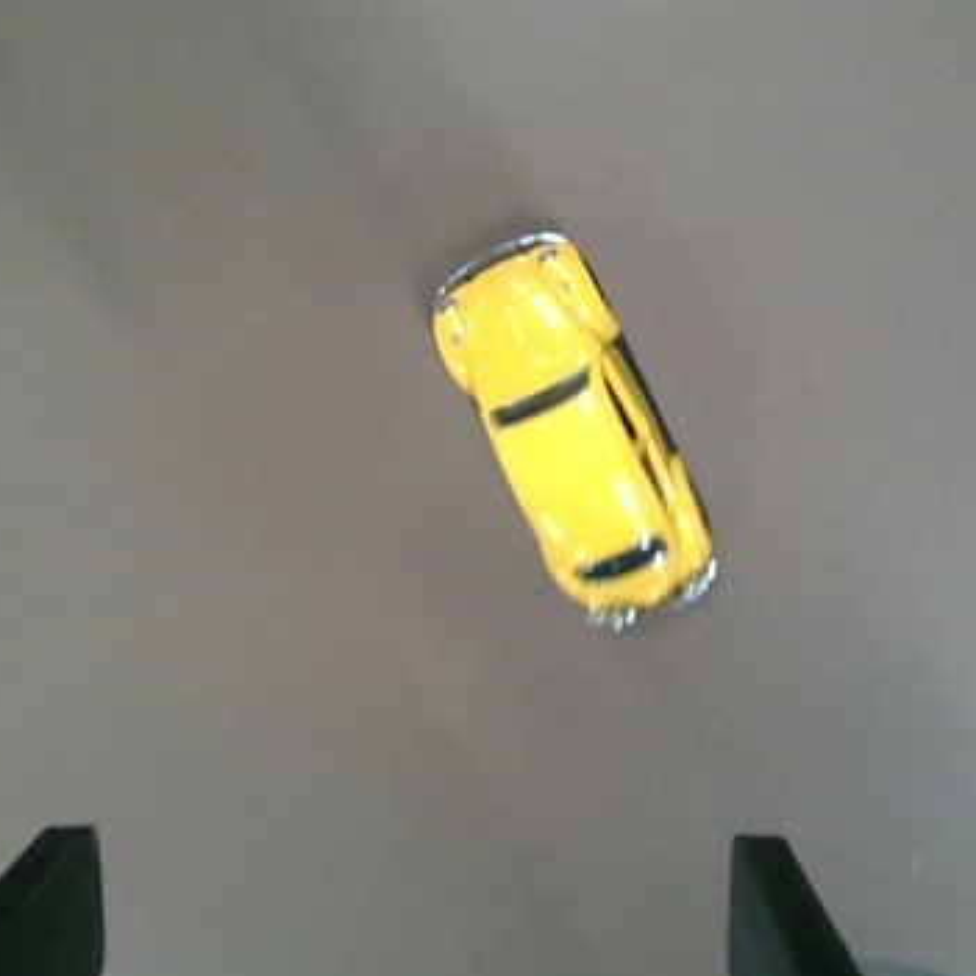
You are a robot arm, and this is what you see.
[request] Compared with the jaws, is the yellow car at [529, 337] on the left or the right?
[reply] Pretty sure it's right.
